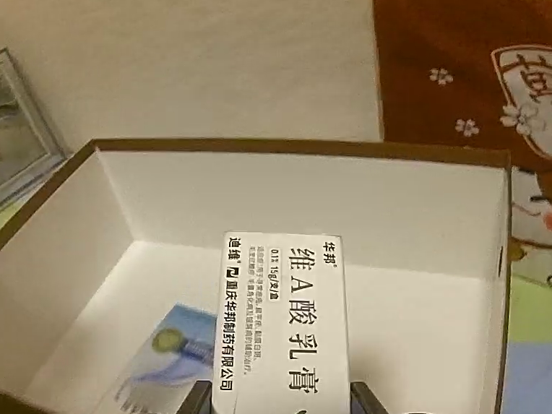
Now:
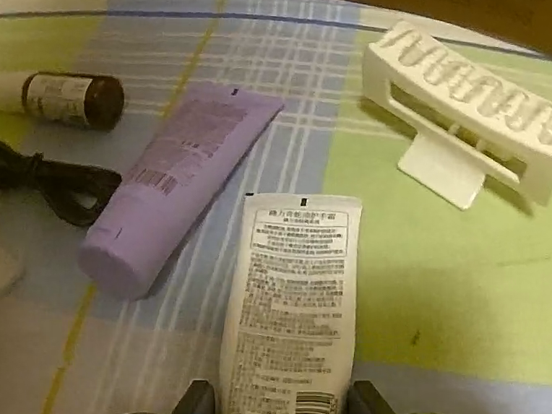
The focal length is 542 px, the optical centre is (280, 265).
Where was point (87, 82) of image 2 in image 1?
out of view
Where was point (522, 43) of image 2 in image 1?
out of view
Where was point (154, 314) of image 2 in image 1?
out of view
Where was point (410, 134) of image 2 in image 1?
out of view
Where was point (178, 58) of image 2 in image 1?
out of view
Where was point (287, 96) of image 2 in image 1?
out of view
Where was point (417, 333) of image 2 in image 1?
out of view
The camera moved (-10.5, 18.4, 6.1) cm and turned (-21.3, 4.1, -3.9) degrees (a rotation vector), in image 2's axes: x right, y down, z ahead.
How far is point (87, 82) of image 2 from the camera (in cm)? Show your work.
Match in image 1: out of view, so can't triangulate
Depth by eye ≈ 21.9 cm
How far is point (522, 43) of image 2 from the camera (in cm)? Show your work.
Match in image 1: out of view, so can't triangulate
Depth by eye ≈ 24.6 cm
